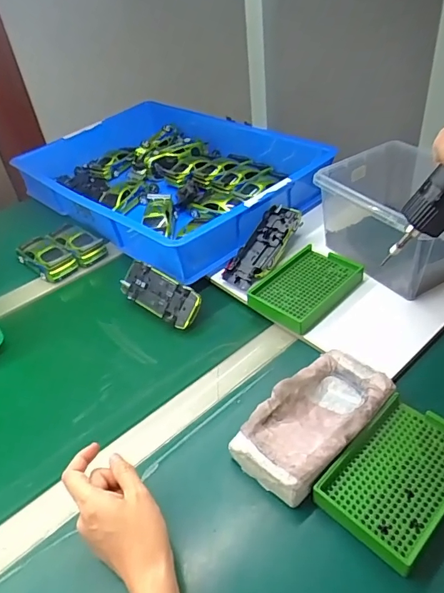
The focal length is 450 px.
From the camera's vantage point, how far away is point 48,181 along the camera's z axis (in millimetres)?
830

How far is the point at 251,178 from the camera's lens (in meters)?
0.790

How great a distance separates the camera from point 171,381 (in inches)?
21.19

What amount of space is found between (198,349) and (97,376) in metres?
0.128

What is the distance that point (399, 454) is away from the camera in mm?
422

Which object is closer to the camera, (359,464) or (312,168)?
(359,464)

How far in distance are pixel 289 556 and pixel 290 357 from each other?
8.55 inches

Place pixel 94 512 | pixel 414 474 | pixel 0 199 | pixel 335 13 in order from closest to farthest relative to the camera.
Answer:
pixel 94 512 < pixel 414 474 < pixel 335 13 < pixel 0 199

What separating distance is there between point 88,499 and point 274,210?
1.515 ft

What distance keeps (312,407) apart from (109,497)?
0.704ft

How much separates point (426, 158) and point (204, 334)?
39.0 cm

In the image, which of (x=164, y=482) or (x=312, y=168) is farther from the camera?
(x=312, y=168)

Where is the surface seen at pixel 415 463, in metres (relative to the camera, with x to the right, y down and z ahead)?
(0.176, 0.151, 0.414)

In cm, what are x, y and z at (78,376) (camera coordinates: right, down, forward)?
(-17.8, 9.9, 56.7)

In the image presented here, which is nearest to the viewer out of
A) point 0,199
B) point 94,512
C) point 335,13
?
point 94,512

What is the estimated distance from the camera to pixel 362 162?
24.67 inches

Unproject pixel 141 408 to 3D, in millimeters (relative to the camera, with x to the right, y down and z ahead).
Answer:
(-91, 126, 514)

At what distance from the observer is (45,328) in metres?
0.658

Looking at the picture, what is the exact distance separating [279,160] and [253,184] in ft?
0.351

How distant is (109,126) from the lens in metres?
0.992

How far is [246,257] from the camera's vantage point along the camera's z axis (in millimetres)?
634

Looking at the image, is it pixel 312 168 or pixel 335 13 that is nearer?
pixel 335 13

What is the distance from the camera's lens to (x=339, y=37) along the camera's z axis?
546mm
